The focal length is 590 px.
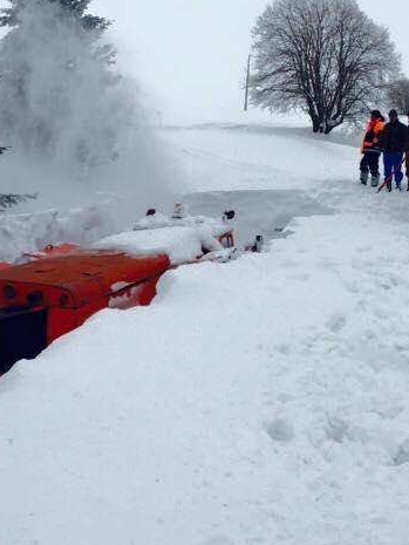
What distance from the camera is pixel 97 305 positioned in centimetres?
597

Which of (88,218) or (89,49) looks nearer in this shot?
(88,218)

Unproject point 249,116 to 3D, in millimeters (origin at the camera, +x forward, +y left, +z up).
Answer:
(56283, -4279, 15096)

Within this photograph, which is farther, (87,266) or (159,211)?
(159,211)

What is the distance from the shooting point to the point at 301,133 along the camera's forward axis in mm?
35255

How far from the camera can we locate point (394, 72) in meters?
35.2

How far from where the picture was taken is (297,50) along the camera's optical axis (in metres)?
34.9

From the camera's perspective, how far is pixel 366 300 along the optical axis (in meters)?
6.19

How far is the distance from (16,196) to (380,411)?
1366 cm

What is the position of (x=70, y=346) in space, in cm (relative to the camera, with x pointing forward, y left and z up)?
(447, 95, -52)

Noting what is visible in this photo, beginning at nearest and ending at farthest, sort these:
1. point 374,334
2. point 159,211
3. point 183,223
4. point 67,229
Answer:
1. point 374,334
2. point 183,223
3. point 67,229
4. point 159,211

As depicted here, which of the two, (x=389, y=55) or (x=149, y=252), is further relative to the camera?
(x=389, y=55)

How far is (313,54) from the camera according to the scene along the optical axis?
113ft

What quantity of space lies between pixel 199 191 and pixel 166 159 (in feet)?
10.9

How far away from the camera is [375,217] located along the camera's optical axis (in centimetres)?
1126

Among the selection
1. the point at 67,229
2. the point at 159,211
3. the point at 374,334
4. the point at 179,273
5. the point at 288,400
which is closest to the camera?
the point at 288,400

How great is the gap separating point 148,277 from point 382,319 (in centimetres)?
271

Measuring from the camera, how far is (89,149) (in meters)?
18.8

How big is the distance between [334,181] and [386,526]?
14322 millimetres

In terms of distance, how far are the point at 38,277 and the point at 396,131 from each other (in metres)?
9.63

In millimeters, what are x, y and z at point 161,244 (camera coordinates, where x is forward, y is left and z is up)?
(7735, 549, 371)

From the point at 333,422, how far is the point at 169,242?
14.3 ft

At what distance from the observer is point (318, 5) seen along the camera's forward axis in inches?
1374
